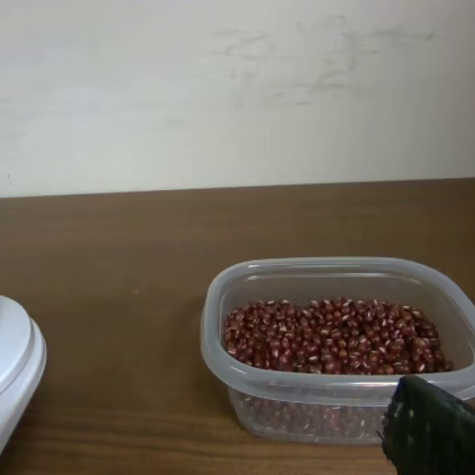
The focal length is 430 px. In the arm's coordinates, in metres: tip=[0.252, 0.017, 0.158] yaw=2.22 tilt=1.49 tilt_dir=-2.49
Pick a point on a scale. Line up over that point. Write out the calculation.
Scale: pixel (8, 370)
Going straight down, the gripper lands: below the image
Gap right in the image ≈ -0.136 m
Gap up in the image ≈ 0.143 m
Image right, in the arm's axes = (cos(yaw), sin(yaw)) = (cos(2.22), sin(2.22)) = (-0.605, 0.797)
Image up, in the arm's axes = (-sin(yaw), cos(yaw)) = (-0.797, -0.605)
Move = gap right × image right + gap up × image up = -0.136 × (-0.605, 0.797) + 0.143 × (-0.797, -0.605) = (-0.032, -0.195) m
Target = tip + move = (0.252, 0.017) + (-0.032, -0.195) = (0.220, -0.178) m
Length of the move = √((-0.032)² + (-0.195)²) = 0.198 m
Lined up before the move (within 0.02 m)? 0.198 ≥ 0.02, so no
